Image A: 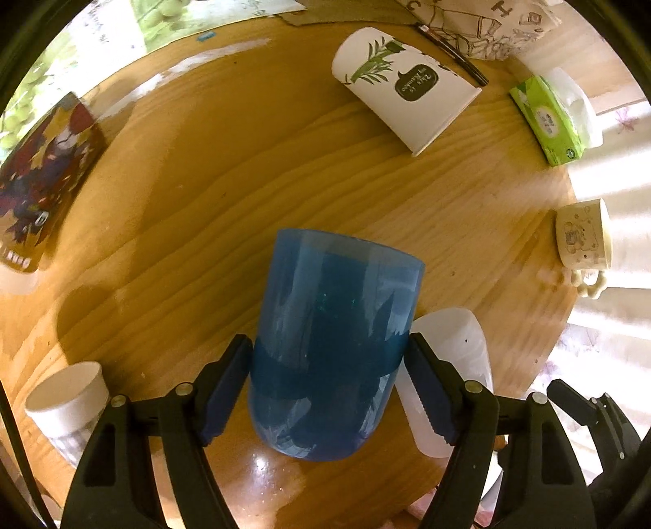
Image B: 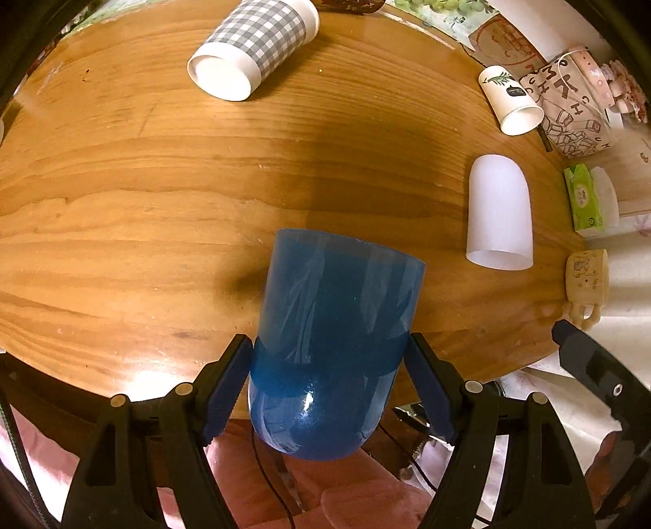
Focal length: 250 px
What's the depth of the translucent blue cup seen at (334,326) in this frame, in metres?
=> Its depth is about 0.085 metres.
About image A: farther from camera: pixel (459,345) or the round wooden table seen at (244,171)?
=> The round wooden table seen at (244,171) is farther.
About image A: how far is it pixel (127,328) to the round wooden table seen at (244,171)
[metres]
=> My estimate is 0.122 metres.
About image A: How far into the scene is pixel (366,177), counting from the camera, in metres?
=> That's 0.154 metres.
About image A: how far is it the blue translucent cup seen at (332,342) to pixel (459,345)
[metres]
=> I'd say 0.073 metres.
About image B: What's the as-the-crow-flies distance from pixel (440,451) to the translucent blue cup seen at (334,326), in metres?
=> Close to 1.047 metres.
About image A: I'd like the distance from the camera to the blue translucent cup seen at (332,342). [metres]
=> Somewhere near 0.085 metres.
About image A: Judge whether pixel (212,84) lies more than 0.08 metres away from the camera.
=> yep
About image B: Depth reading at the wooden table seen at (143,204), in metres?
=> 0.125 metres or so.
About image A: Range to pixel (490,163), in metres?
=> Estimated at 0.189 metres.
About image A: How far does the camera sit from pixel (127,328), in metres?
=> I'd estimate 0.116 metres.
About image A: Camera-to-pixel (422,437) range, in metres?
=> Roughly 0.128 metres.
